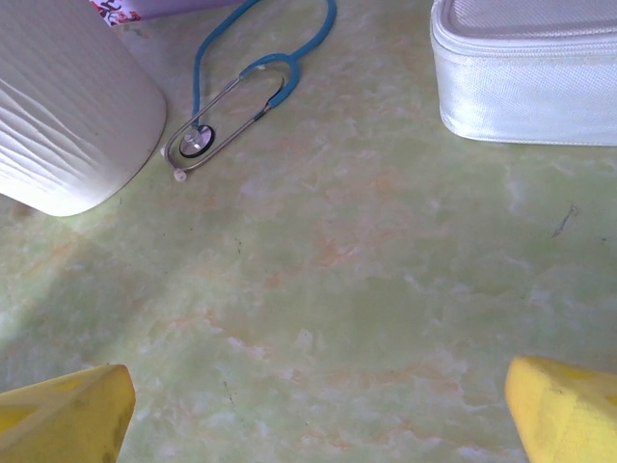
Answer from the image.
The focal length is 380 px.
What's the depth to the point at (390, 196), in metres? 0.305 metres.
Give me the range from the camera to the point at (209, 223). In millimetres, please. 365 millimetres.
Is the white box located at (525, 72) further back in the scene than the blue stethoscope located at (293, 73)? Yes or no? No.
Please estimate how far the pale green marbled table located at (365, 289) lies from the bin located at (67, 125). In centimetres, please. 32.9 centimetres.
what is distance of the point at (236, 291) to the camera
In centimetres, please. 31.7 centimetres.
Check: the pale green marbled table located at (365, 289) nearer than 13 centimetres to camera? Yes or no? No.
